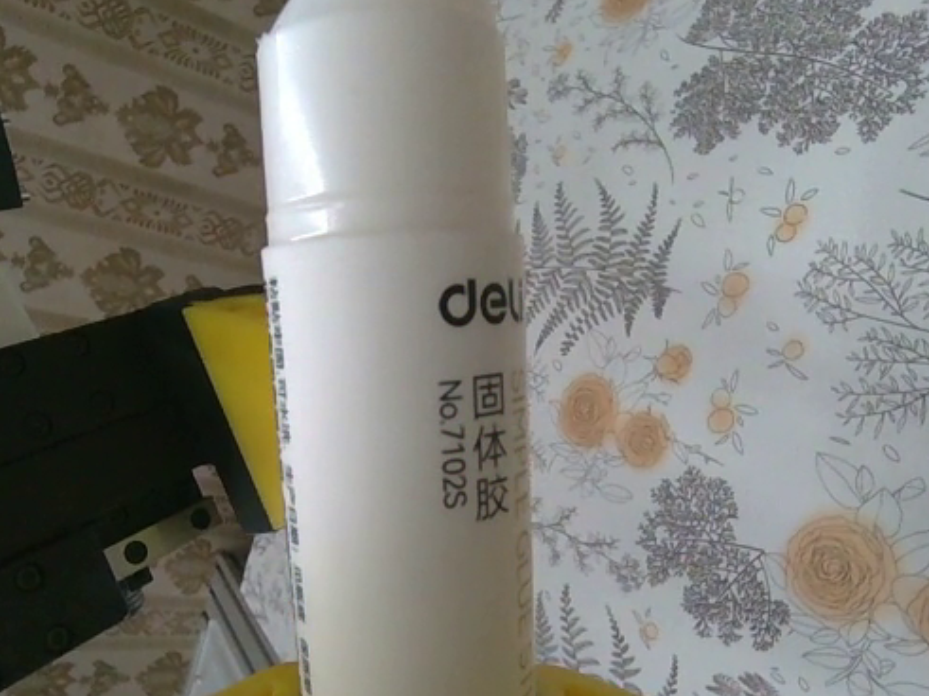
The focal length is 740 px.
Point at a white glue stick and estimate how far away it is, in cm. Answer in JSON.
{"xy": [396, 405], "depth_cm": 6.2}
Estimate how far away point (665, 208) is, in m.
0.369
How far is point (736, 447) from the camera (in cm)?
31.9
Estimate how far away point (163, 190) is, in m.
0.657
